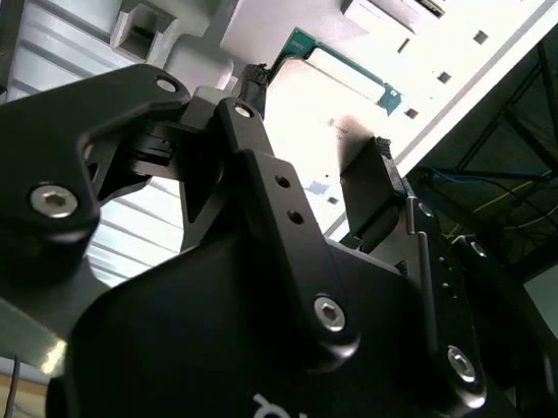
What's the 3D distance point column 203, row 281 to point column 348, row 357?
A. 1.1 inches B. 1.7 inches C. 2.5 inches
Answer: A
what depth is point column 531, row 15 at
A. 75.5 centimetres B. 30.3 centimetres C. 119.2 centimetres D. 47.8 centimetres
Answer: B
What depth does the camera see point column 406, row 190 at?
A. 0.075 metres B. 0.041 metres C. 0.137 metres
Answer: C
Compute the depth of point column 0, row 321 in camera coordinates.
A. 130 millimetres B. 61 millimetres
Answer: B
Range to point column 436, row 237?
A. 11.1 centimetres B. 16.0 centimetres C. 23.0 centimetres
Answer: A
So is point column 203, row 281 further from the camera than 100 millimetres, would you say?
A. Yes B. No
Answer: B
